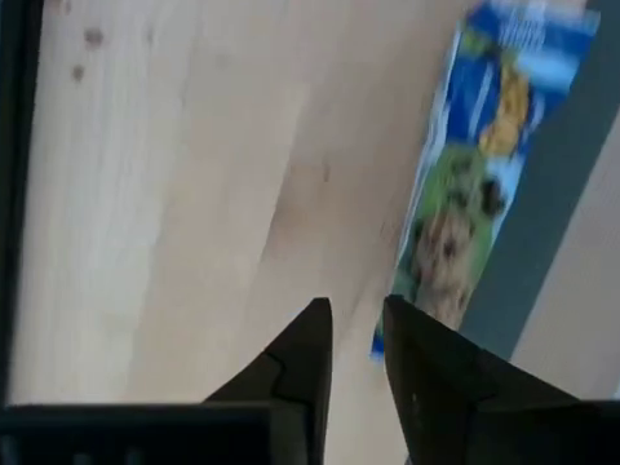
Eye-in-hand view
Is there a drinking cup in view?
No, there isn't.
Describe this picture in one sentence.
A long, narrow packet, mostly blue and green with what looks like a dog printed on it, lies on a pale wooden surface beside a dark strip, with black gripper fingers at the bottom of the view.
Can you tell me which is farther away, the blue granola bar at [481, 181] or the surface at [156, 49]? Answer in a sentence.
The surface at [156, 49] sits farther back.
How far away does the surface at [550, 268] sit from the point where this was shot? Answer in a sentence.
It's about 165 mm away.
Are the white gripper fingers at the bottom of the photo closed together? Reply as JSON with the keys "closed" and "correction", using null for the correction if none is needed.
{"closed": false, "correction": "The gripper fingers are black, not white."}
